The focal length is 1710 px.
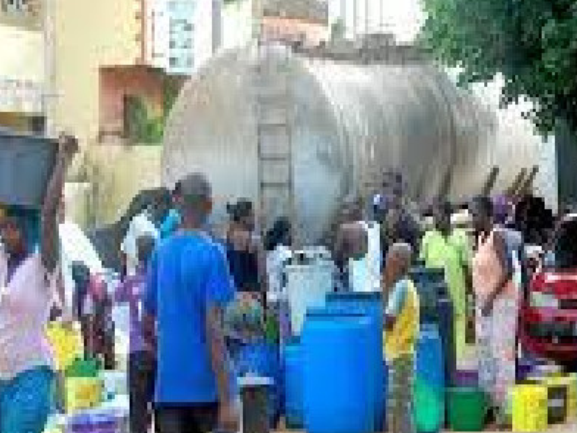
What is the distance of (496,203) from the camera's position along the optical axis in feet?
52.0

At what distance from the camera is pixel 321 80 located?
1844 cm

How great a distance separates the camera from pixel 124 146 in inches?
1307

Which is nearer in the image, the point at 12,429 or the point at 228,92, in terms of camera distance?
the point at 12,429

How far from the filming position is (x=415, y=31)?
82.4ft

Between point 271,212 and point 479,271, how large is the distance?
512 centimetres

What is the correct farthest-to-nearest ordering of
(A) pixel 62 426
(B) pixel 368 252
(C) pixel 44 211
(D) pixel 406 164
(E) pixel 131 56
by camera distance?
(E) pixel 131 56 → (D) pixel 406 164 → (B) pixel 368 252 → (A) pixel 62 426 → (C) pixel 44 211

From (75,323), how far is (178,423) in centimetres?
676

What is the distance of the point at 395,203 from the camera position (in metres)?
18.3

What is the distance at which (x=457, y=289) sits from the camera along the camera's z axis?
1592 centimetres

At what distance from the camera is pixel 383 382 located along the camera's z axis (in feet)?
43.0

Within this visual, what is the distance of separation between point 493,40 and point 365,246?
6017mm

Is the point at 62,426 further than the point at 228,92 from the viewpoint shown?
No

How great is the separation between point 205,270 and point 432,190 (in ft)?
50.4

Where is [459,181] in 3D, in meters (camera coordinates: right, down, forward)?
(2.45, -0.49, 24.56)

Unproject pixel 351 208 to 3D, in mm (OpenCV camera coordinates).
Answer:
(668, -87, 18335)

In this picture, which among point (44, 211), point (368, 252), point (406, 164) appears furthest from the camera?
point (406, 164)

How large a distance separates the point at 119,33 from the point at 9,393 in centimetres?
2732

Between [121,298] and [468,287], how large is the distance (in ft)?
10.8

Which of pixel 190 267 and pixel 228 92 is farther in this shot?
pixel 228 92

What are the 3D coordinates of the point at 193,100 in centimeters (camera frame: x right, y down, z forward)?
(-104, -127, 1881)

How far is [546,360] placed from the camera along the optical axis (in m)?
15.6

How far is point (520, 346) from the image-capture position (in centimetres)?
1538
